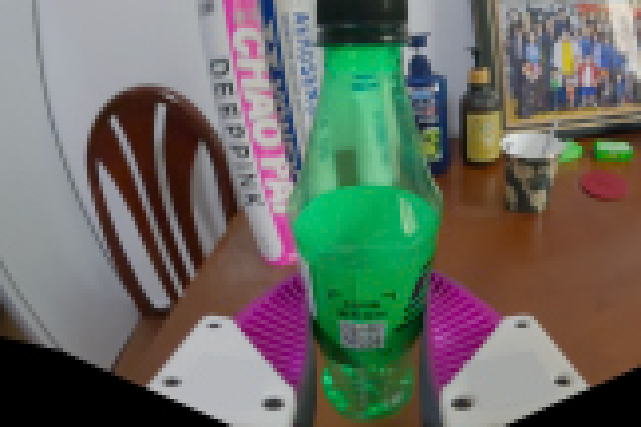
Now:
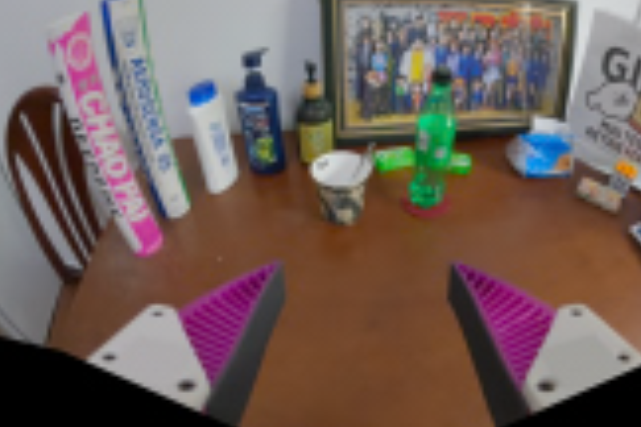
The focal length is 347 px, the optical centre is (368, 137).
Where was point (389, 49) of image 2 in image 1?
[540, 41]
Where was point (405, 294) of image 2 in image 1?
[622, 268]
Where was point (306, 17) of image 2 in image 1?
[453, 14]
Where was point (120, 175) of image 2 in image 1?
[271, 146]
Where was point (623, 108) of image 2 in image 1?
out of view
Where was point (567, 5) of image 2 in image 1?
out of view
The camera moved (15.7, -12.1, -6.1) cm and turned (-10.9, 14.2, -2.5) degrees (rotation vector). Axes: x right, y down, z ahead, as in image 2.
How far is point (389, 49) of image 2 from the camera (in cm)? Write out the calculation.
Match in image 1: (540, 41)
Lens distortion: too large to triangulate
Depth ≈ 70.5 cm
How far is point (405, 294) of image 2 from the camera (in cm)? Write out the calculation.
Match in image 1: (622, 268)
Lens distortion: too large to triangulate
Depth ≈ 45.2 cm
